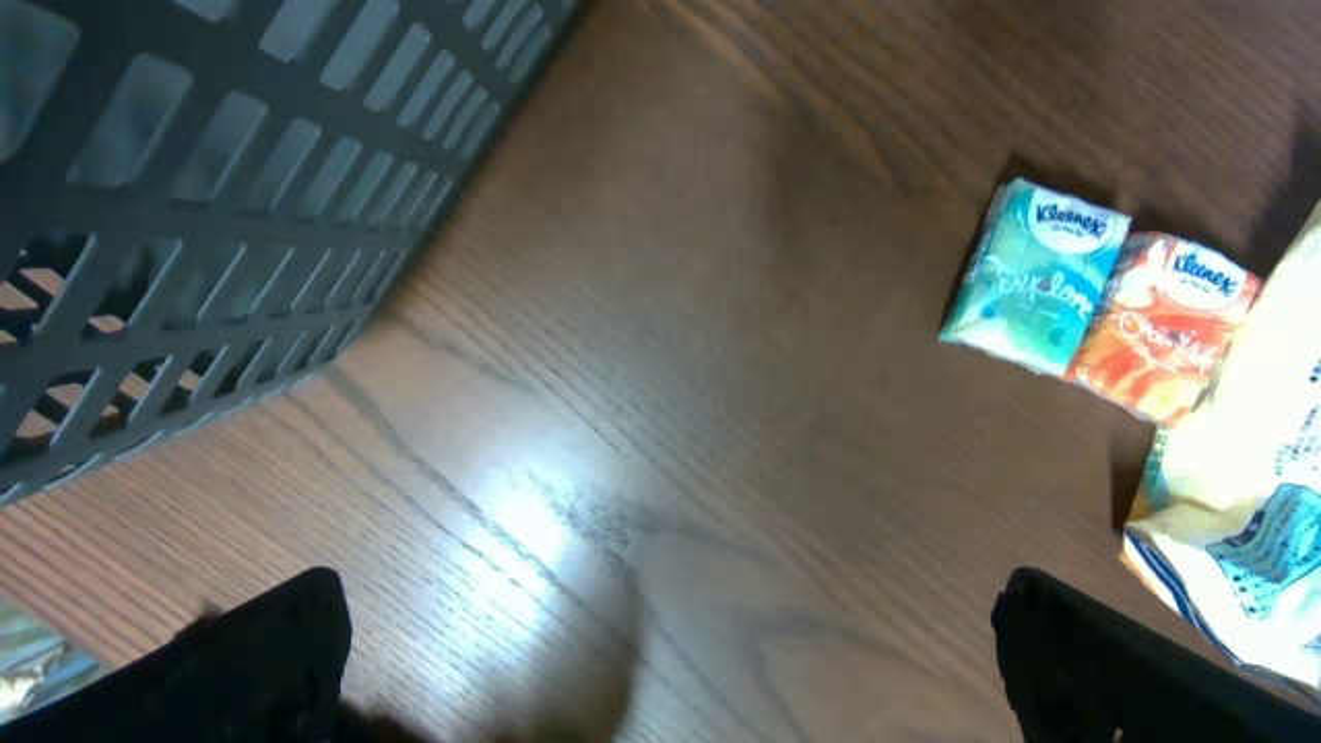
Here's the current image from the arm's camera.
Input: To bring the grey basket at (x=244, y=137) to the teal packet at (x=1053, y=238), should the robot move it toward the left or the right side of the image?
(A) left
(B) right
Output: B
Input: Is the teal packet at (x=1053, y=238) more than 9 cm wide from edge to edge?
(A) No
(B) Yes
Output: A
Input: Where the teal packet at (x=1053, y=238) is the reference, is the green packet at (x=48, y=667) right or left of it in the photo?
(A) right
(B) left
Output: B
